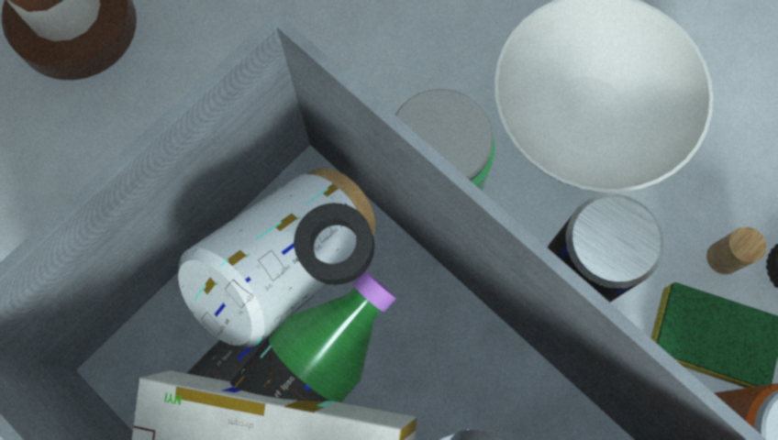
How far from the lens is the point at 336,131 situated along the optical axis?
2.021 ft

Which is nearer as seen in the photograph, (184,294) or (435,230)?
(184,294)

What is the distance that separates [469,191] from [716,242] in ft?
1.023

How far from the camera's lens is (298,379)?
1.728 ft

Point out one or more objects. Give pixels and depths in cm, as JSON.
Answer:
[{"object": "cylinder", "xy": [736, 250], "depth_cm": 65.2}, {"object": "bottle", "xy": [318, 347], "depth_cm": 52.9}]

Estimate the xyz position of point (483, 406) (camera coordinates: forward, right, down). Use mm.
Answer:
(665, 80, 158)

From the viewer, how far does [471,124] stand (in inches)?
24.40

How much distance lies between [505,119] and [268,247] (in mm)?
247

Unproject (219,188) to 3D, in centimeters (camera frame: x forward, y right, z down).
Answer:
(63.7, -13.7, -2.6)

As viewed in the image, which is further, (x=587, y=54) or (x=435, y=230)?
(x=587, y=54)

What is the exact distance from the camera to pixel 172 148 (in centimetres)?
52.8

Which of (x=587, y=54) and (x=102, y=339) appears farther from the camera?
(x=587, y=54)

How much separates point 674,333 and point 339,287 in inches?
11.29

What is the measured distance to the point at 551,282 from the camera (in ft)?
1.630

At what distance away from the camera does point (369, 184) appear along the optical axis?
671 millimetres

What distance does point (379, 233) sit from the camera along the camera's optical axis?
70.6 cm

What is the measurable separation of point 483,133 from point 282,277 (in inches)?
7.77

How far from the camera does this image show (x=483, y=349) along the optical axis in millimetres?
677
